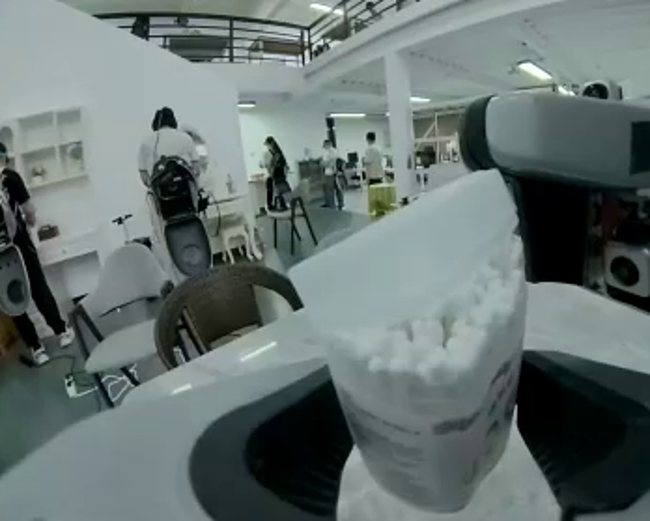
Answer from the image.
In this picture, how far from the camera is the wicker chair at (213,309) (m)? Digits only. 1.21
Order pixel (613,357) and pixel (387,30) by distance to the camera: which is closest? pixel (613,357)
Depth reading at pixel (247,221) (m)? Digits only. 3.33
